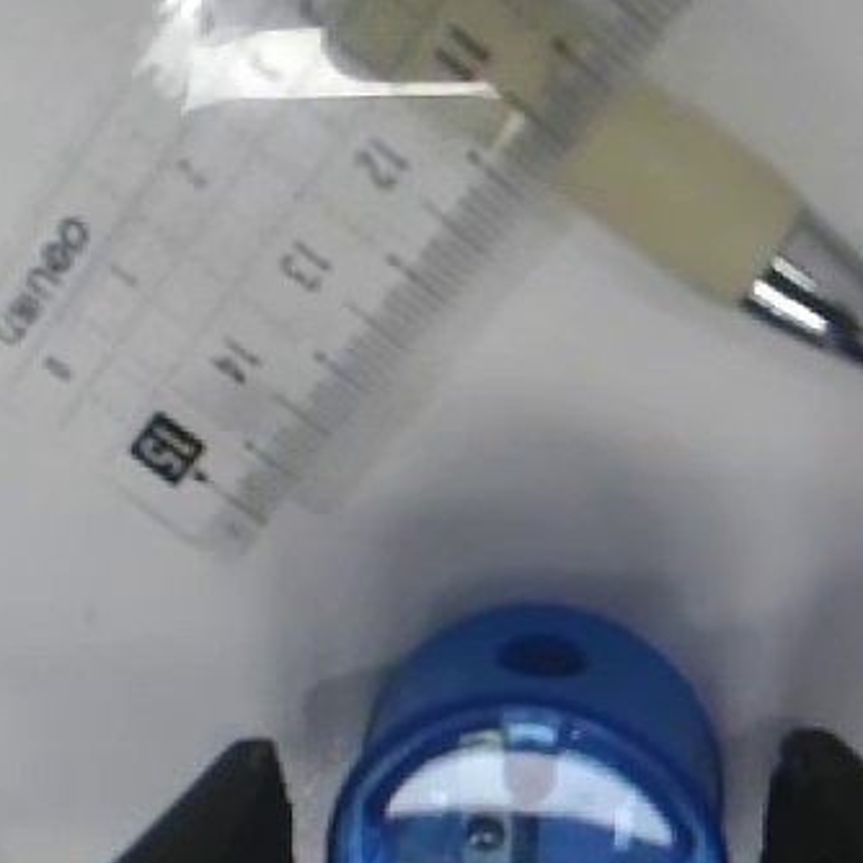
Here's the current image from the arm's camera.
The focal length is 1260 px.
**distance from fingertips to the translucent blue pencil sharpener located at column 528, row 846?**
around 10 millimetres

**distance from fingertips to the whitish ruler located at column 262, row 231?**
around 56 millimetres

